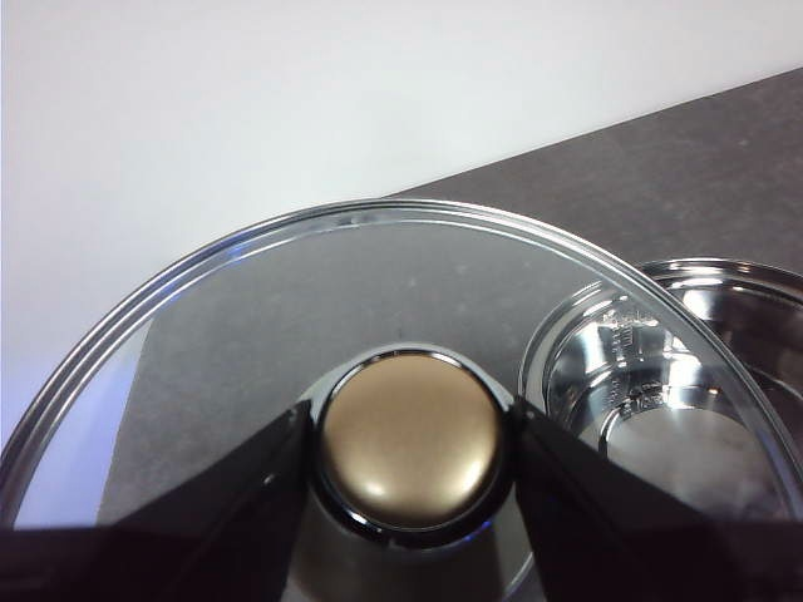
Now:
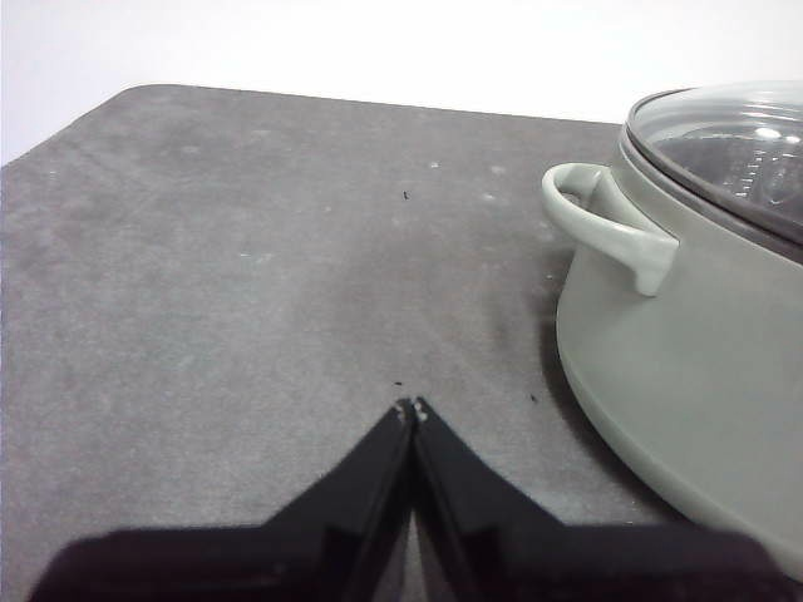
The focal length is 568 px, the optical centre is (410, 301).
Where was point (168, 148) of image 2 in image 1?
[223, 353]
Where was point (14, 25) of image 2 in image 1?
[59, 276]
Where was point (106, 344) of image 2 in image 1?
hidden
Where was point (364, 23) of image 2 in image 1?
[319, 168]
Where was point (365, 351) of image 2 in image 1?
hidden
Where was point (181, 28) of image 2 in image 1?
[183, 228]
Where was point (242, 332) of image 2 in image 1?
hidden
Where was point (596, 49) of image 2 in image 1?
[515, 107]
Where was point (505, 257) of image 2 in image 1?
hidden
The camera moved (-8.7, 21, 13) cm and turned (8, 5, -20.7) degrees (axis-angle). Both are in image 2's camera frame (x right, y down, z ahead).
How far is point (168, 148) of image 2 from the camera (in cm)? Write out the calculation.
Match in image 1: (223, 353)
Lens distortion: small
Corrected for the turn = (223, 353) rotated by (-8, -5, 20.7) degrees = (143, 353)
Parallax in y = 353 - 148 = 205 px
Pixels from centre = 353 - 301 = 52 px
Depth = (focal length * move down - pixels from centre * move ahead) / parallax = (568 * 21 - 52 * 13) / 205 = (11928 - 676) / 205 = 11252 / 205 = 54.9 cm
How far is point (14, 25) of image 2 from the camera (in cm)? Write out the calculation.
Match in image 1: (59, 276)
Lens distortion: small
Corrected for the turn = (59, 276) rotated by (-8, -5, 20.7) degrees = (12, 217)
Parallax in y = 217 - 25 = 192 px
Pixels from centre = 217 - 301 = -84 px
Depth = (focal length * move down - pixels from centre * move ahead) / parallax = (568 * 21 - (-84) * 13) / 192 = (11928 - (-1092)) / 192 = 13020 / 192 = 67.8 cm
